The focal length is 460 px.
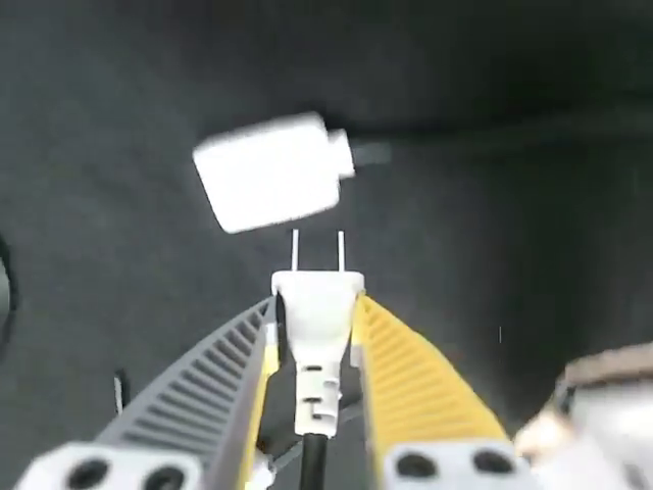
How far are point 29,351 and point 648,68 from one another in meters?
0.309

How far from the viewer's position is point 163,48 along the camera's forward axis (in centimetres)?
17.6

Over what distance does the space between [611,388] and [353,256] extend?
148 mm

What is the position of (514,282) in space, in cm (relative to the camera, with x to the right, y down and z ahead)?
(9.1, 1.8, 21.4)

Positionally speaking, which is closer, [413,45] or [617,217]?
[413,45]

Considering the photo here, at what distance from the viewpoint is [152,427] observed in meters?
0.082

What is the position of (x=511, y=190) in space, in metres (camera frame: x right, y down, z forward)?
(0.082, -0.022, 0.196)

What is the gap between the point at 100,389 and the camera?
0.251 meters

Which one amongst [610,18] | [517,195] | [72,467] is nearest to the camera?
[72,467]

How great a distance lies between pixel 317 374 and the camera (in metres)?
0.121

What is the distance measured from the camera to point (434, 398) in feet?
0.289

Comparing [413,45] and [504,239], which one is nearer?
[413,45]

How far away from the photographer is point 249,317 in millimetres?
121

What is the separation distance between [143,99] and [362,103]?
8.7 centimetres

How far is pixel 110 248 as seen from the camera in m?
0.214

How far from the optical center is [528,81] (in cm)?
17.8

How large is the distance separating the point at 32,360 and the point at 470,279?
228mm
